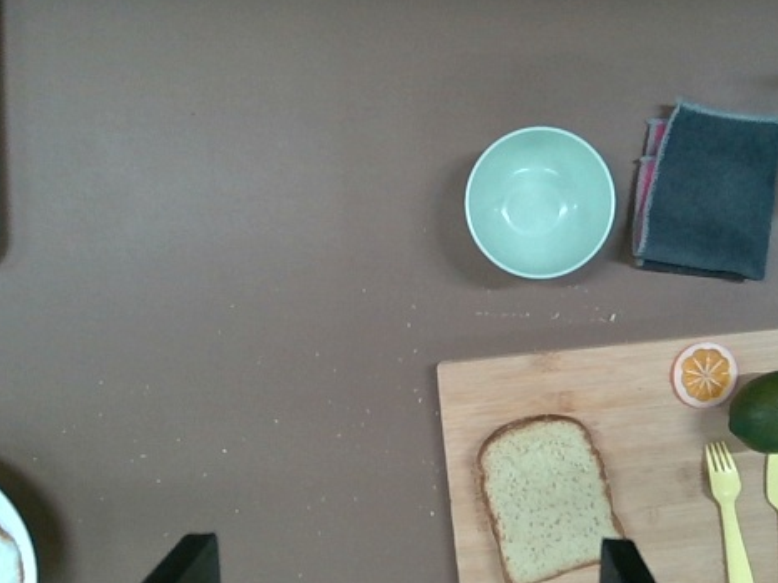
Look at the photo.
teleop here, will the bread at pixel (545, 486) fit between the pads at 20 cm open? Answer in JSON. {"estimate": true}
